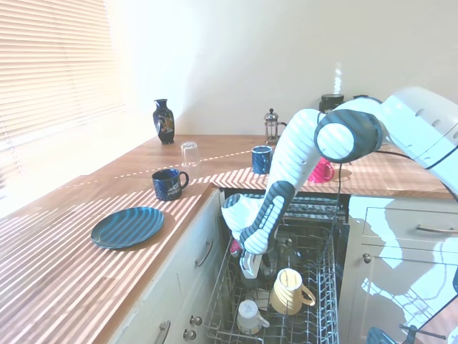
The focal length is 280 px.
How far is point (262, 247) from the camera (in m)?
0.770
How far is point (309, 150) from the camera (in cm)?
64.3
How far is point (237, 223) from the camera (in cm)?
87.3
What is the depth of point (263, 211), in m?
0.724
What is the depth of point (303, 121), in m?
0.626
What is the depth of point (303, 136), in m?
0.631
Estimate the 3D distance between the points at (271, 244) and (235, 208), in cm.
15.5
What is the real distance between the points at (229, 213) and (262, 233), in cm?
14.5
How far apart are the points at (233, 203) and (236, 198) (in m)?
0.021
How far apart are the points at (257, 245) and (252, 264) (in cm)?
16.9
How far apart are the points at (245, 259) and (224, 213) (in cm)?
16.5
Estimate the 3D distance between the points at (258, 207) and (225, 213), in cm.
10.6
